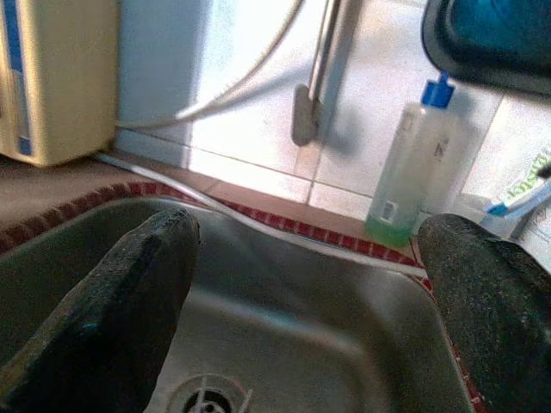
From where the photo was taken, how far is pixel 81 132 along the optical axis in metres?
0.430

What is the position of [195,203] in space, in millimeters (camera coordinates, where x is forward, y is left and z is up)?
(450, 104, -6)

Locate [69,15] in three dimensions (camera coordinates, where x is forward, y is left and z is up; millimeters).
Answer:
(366, 220, 196)

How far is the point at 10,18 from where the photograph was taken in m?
0.332

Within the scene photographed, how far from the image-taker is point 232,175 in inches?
20.58

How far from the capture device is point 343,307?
441 millimetres

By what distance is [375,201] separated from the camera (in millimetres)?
443

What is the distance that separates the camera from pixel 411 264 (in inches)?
16.40

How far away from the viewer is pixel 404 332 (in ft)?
1.281

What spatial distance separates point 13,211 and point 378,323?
0.419 m

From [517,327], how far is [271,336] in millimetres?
429

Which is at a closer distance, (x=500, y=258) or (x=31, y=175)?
(x=500, y=258)

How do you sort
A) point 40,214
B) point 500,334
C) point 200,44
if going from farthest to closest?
point 200,44, point 40,214, point 500,334

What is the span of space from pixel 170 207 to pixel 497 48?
420mm

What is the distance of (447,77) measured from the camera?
0.384m

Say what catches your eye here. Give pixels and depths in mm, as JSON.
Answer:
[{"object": "sink", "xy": [283, 327], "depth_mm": 464}]

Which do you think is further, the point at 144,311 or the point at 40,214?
the point at 40,214

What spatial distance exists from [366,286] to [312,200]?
5.84 inches
